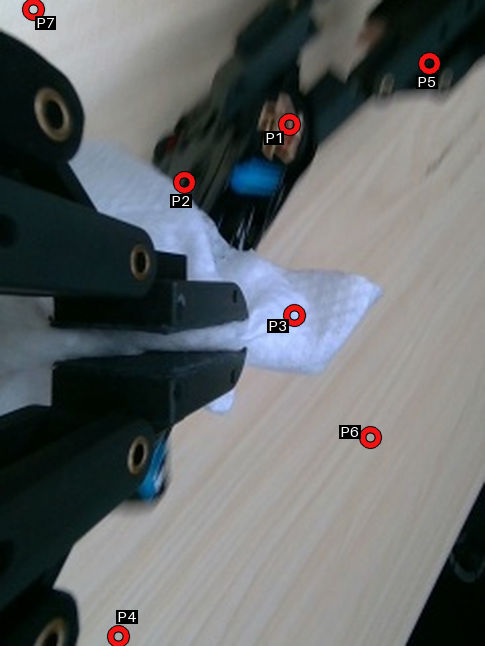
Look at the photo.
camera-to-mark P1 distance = 130 millimeters
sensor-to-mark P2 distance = 145 millimeters
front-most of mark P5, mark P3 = Mark P3
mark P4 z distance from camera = 203 millimeters
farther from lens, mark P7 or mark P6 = Mark P6
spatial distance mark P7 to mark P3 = 131 millimeters
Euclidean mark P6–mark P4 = 189 millimeters
